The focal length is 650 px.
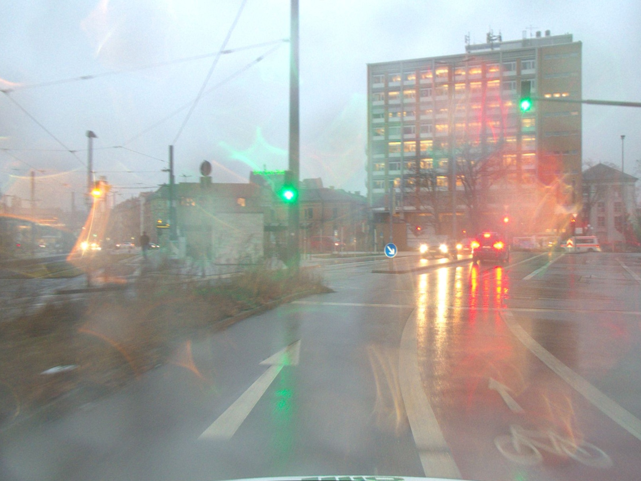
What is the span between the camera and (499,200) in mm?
66591

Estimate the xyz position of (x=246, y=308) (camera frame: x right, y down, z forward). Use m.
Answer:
(-1.44, 1.26, 12.63)

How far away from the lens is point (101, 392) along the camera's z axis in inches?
245

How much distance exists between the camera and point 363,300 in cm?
2847

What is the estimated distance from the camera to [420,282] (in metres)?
28.1

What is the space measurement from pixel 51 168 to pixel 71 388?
1888 cm

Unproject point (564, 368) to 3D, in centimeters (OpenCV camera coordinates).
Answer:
(304, 152, 808)

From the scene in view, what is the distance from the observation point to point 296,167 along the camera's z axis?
18363 mm

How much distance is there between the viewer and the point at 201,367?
765 cm

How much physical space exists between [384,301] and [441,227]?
3940mm

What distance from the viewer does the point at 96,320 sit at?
8.43 metres

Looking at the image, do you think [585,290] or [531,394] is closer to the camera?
[531,394]

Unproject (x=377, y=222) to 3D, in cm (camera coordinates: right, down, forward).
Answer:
(248, -76, 2842)

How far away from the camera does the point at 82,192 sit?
2013cm

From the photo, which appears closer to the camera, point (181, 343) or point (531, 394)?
point (531, 394)

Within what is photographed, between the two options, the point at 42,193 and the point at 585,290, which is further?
the point at 585,290

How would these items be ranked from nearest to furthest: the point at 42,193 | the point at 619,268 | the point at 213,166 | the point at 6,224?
1. the point at 6,224
2. the point at 42,193
3. the point at 213,166
4. the point at 619,268

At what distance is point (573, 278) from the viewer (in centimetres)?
6665

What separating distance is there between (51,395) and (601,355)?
703 cm

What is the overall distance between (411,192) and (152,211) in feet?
36.4

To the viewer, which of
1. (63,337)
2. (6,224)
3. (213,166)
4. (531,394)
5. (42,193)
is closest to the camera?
(531,394)

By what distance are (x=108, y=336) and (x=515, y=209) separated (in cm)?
6309

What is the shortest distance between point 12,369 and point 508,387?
4.88 metres
